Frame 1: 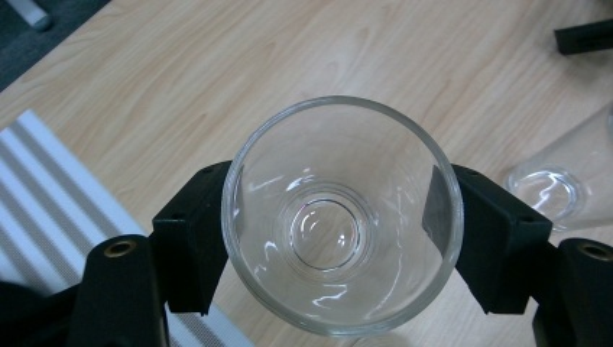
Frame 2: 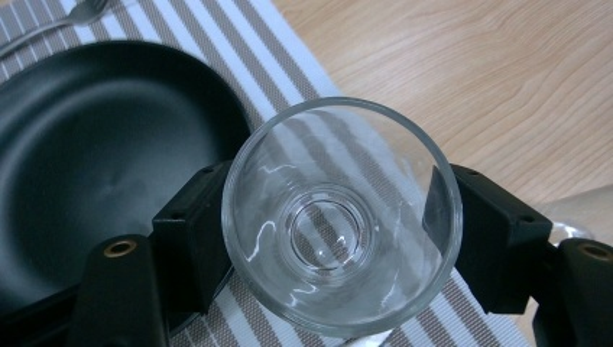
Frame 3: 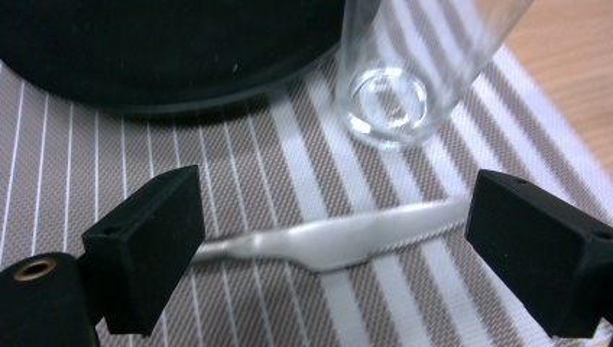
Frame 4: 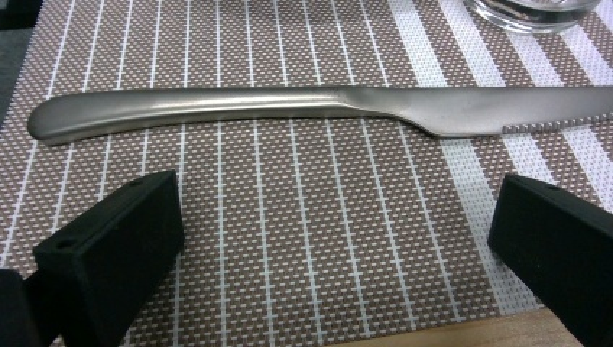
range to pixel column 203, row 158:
10.6 cm.
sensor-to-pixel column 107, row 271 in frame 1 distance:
6.2 cm.
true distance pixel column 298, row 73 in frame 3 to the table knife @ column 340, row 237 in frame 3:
7.8 cm.
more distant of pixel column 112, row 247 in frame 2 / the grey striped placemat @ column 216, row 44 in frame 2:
The grey striped placemat @ column 216, row 44 in frame 2.
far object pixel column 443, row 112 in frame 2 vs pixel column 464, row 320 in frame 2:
Pixel column 443, row 112 in frame 2.
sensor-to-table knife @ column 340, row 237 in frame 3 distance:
13.2 cm.
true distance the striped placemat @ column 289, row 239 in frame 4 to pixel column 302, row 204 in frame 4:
1.2 cm.
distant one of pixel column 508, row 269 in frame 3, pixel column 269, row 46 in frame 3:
Pixel column 269, row 46 in frame 3.
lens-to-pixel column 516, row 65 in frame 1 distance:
28.3 cm.
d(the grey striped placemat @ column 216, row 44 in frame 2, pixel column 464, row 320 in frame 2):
26.8 cm.
